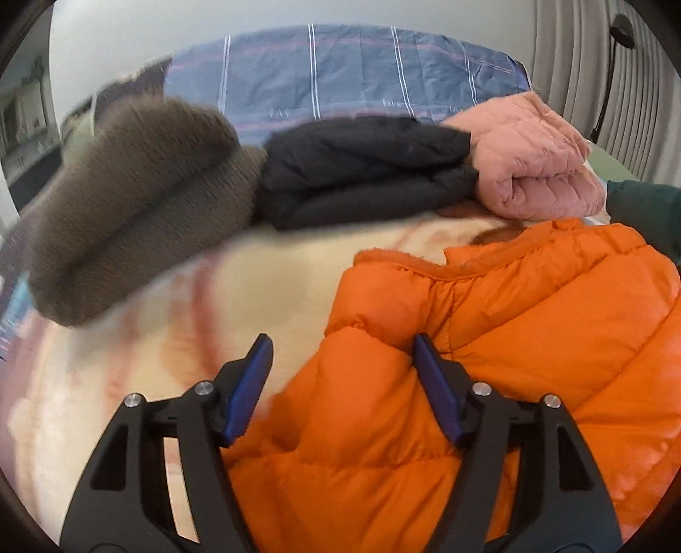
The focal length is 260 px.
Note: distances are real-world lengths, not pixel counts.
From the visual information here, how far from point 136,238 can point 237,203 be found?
3.82 inches

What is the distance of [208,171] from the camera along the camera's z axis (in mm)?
201

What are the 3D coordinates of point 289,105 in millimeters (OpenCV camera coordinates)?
(-161, -525, 703)

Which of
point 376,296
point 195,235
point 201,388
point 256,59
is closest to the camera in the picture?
point 201,388

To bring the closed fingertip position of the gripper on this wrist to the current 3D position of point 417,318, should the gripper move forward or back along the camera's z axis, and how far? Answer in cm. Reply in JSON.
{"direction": "back", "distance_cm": 2.2}

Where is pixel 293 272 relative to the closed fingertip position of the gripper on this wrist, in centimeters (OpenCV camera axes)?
(-3.5, -3.3, 6.6)

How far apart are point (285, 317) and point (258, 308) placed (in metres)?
0.021

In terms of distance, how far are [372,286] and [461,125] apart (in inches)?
12.09

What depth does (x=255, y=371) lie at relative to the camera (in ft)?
0.300

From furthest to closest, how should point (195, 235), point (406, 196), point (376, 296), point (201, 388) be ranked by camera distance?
point (406, 196)
point (195, 235)
point (376, 296)
point (201, 388)

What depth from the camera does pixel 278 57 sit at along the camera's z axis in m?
0.654

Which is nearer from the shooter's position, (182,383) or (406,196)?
(182,383)

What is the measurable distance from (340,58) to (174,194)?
0.843 m

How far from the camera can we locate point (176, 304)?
17.1 centimetres

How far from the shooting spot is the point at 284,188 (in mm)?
216

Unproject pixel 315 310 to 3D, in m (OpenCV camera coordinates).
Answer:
(-0.016, 0.027, 0.171)

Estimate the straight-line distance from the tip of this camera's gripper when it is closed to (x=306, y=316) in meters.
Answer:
0.043

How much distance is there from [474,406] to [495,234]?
0.718 ft

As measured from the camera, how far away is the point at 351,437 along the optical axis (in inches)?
2.61

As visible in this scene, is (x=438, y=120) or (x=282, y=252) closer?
(x=282, y=252)

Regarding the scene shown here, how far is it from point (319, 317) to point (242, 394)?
0.094 metres

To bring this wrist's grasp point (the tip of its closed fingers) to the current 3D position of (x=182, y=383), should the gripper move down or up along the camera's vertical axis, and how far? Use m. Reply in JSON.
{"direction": "down", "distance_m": 0.034}

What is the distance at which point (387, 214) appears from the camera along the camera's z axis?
0.776 feet

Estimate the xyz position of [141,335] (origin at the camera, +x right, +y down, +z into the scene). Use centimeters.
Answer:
(-14.9, 4.9, 15.1)

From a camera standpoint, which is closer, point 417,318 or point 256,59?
point 417,318

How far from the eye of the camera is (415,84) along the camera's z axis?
72.7cm

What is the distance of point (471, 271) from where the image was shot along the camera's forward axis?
0.118m
